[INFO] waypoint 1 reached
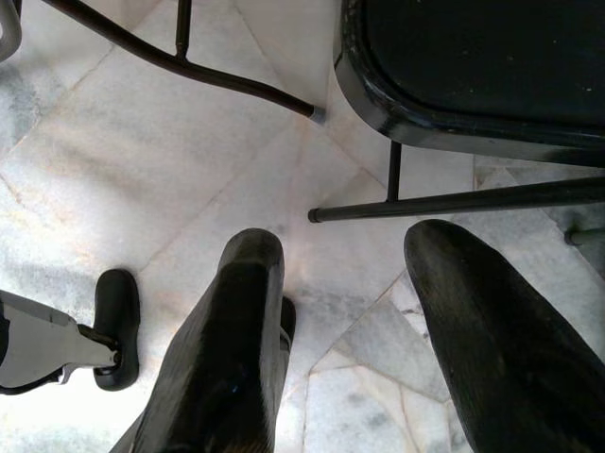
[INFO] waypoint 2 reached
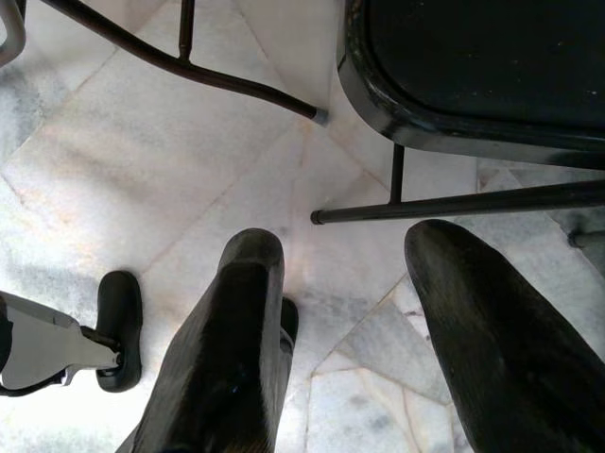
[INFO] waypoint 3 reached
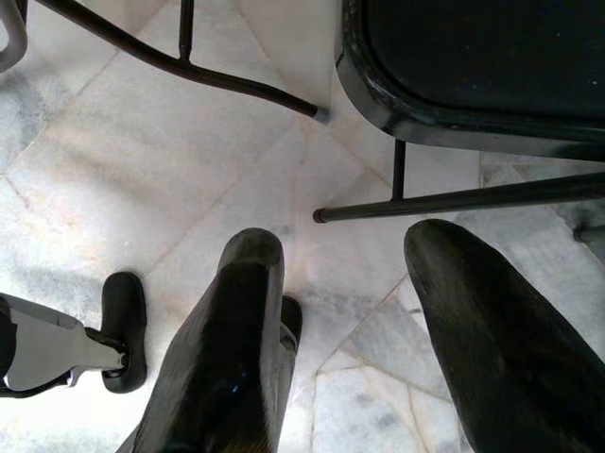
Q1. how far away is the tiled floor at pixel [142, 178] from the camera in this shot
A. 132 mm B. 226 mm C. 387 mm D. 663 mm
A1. D

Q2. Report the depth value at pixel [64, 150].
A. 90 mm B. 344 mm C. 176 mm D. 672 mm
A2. D

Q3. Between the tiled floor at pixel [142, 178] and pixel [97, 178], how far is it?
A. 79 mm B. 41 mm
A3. A

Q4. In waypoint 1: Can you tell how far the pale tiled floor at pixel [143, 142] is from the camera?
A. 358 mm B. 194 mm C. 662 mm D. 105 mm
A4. C

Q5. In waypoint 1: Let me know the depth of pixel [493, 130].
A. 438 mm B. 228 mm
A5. B

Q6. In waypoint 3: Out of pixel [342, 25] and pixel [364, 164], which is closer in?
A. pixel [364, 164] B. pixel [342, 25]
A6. B

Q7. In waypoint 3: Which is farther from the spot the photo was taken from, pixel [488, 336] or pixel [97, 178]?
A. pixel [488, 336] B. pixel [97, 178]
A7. B

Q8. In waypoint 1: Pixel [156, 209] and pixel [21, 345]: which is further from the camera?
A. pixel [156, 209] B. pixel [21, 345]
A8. A

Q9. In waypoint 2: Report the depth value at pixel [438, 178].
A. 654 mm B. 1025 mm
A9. A

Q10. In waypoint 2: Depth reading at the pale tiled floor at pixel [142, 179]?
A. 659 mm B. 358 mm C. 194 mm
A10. A

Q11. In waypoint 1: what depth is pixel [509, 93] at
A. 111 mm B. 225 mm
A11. B

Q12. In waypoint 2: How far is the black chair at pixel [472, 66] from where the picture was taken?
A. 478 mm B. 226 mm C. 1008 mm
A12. B

